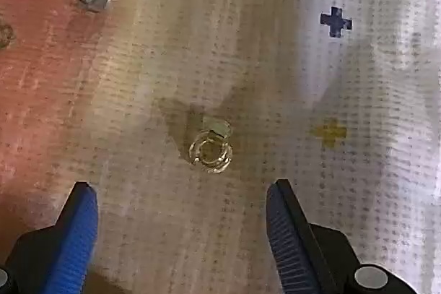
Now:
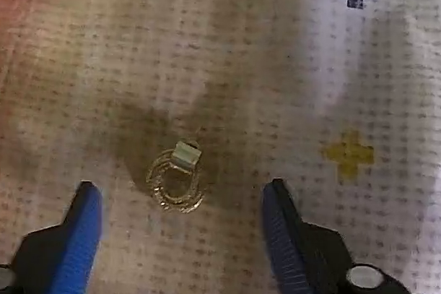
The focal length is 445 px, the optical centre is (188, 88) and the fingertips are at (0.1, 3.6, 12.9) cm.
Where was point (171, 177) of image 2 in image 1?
[208, 147]
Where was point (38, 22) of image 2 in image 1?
[108, 40]
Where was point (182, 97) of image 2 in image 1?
[215, 96]
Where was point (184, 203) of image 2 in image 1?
[217, 165]
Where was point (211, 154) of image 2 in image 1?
[235, 134]
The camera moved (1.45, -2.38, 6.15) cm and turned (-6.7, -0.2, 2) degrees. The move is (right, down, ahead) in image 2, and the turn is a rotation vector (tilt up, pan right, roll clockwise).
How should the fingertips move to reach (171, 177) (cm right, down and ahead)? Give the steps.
In image 1: (208, 147)
Lens distortion: small
Corrected for the turn = (208, 147) rotated by (6.7, 0.2, -2) degrees = (211, 94)
Parallax in y = 94 - 177 = -83 px
Pixels from centre = 94 - 88 = 6 px
Depth = (focal length × move down - pixels from centre × move ahead) / parallax = (445 × (-2.38) - 6 × 6.15) / (-83) = (-1059.1 - 36.9) / (-83) = -1096 / (-83) = 13.2 cm
Right of the camera = (x - centre x) × depth / focal length = (171 - 188) × 13.2 / 445 = -0.5 cm
Down from the camera = (y - centre y) × depth / focal length = (177 - 88) × 13.2 / 445 = 2.6 cm
From the fingertips = (right, down, depth) - fingertips = (-0.5, 2.6, 13.2) - (0.1, 3.6, 12.9) = (-0.6, -1.0, 0.3) cm
If I closed now, would that point be between the fingertips? maybe
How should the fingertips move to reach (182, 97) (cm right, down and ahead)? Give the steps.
In image 1: (215, 96)
Lens distortion: small
Corrected for the turn = (215, 96) rotated by (6.7, 0.2, -2) degrees = (216, 43)
Parallax in y = 43 - 97 = -54 px
Pixels from centre = 43 - 88 = -45 px
Depth = (focal length × move down - pixels from centre × move ahead) / parallax = (445 × (-2.38) - (-45) × 6.15) / (-54) = (-1059.1 - (-276.75)) / (-54) = -782.35 / (-54) = 14.5 cm
Right of the camera = (x - centre x) × depth / focal length = (182 - 188) × 14.5 / 445 = -0.2 cm
Down from the camera = (y - centre y) × depth / focal length = (97 - 88) × 14.5 / 445 = 0.3 cm
From the fingertips = (right, down, depth) - fingertips = (-0.2, 0.3, 14.5) - (0.1, 3.6, 12.9) = (-0.3, -3.3, 1.6) cm
If I closed now, would that point be between the fingertips? no
